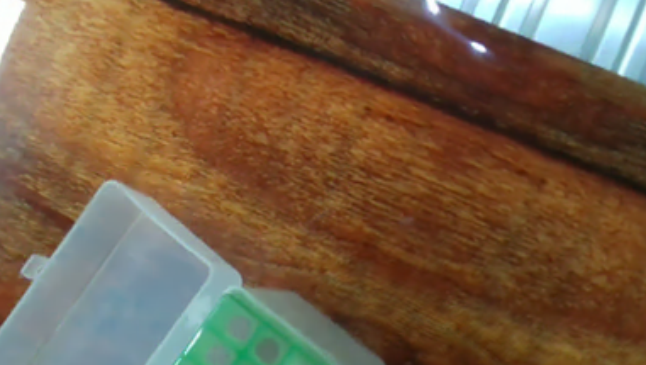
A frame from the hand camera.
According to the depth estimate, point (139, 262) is 19.1 inches from the camera.
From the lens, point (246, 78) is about 19.3 inches away.
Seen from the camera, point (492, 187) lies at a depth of 19.1 inches.
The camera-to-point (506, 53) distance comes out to 19.1 inches.
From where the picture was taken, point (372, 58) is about 19.3 inches away.
